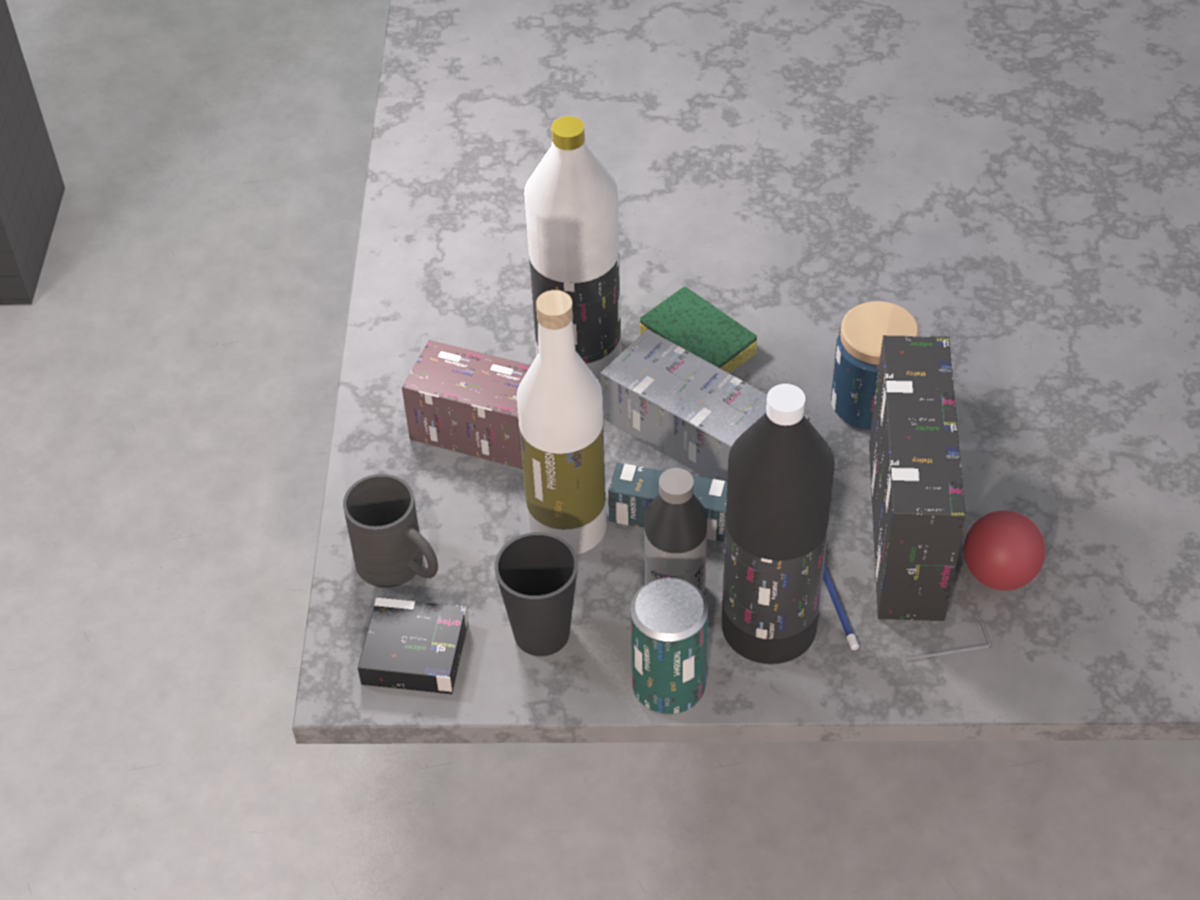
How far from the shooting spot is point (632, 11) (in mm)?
2348

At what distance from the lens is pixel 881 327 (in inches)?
72.06

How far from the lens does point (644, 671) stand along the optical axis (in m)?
1.640

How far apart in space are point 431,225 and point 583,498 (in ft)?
1.632

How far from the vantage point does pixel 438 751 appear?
7.914ft

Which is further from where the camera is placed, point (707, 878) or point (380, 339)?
point (707, 878)

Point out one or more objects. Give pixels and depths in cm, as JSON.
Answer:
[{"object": "ball", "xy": [1004, 550], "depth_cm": 170.8}, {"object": "cup", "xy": [538, 576], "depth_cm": 172.2}]

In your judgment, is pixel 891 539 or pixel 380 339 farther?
pixel 380 339

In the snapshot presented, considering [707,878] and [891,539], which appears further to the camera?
[707,878]

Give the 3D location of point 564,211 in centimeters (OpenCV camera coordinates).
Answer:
(-3.3, -22.1, 175.6)

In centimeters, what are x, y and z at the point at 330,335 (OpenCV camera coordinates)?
(-41.2, -17.5, 289.7)

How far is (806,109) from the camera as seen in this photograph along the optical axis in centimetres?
221.7

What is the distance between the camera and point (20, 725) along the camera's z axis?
2.453 metres

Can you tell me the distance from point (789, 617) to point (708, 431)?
9.00 inches

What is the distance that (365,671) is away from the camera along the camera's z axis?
5.547 feet

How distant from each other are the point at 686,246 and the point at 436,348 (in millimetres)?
347

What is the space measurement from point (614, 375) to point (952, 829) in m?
0.825

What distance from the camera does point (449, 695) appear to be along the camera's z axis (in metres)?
1.700
